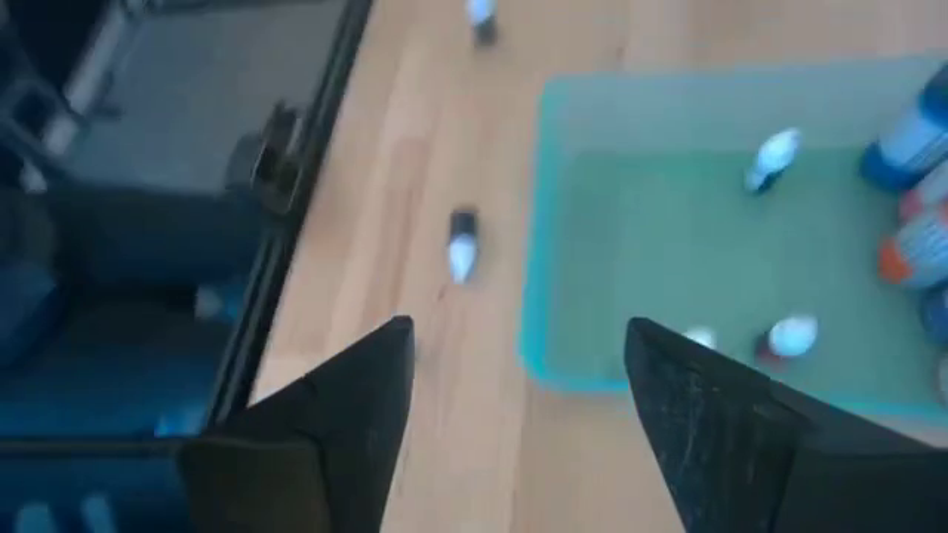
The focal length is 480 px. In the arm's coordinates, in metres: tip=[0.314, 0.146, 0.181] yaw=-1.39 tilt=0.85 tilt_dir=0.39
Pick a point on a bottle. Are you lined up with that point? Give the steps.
Bottle: at (907, 153)
Where the gripper would land if it went straight down: (566, 441)
Gap right in the picture ~ 0.198 m
Gap up in the picture ~ 0.139 m
Picture right, in the arm's axes = (cos(yaw), sin(yaw)) = (cos(-1.39), sin(-1.39)) = (0.180, -0.984)
Picture up, in the arm's axes = (-sin(yaw), cos(yaw)) = (0.984, 0.180)
Move = gap right * picture right + gap up * picture up = 0.198 * (0.180, -0.984) + 0.139 * (0.984, 0.180) = (0.172, -0.170) m
Target = tip + move = (0.314, 0.146) + (0.172, -0.170) = (0.486, -0.024) m
Length of the move = sqrt(0.172**2 + (-0.170)**2) = 0.242 m
Lined up (within 0.02 m)? 0.242 >= 0.02, so no
